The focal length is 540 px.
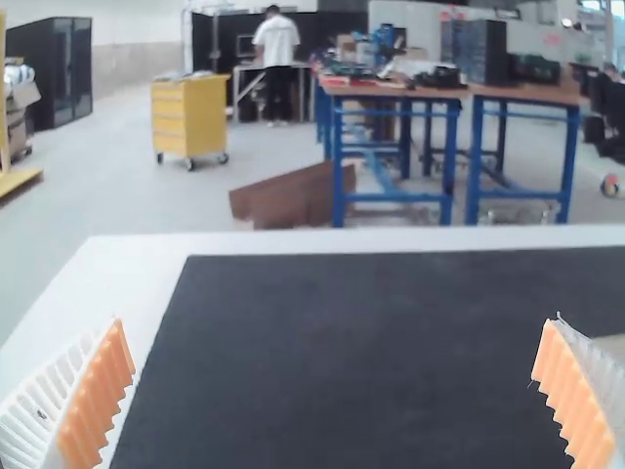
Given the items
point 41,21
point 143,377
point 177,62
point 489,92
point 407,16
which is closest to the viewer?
point 143,377

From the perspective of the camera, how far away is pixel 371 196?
3.299 m

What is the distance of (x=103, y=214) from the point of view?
3.834 metres

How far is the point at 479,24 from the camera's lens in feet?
9.930

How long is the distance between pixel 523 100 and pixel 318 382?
2871 mm

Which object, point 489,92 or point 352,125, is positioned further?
point 352,125

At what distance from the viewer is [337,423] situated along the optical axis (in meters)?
0.551

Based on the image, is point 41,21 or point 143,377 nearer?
point 143,377

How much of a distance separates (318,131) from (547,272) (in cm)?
585.0

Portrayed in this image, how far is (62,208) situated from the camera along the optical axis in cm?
402.1

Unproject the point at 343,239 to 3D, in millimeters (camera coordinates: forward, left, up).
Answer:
(1071, -13, 9)

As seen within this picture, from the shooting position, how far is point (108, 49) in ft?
24.906

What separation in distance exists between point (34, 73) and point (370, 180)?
18.840ft

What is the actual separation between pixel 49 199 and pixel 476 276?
4445mm

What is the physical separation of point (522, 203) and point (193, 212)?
246.9 centimetres

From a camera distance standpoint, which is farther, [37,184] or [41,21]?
[41,21]

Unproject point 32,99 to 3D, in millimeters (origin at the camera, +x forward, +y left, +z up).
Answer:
(6096, 4239, 2021)

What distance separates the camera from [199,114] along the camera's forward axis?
16.603 feet

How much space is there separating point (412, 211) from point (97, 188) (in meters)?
2.923

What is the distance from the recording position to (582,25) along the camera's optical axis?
7244 mm

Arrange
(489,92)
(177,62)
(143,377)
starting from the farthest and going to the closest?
(177,62) → (489,92) → (143,377)

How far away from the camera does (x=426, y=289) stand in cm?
86.5

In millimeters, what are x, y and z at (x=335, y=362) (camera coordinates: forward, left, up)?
(663, 2, -148)
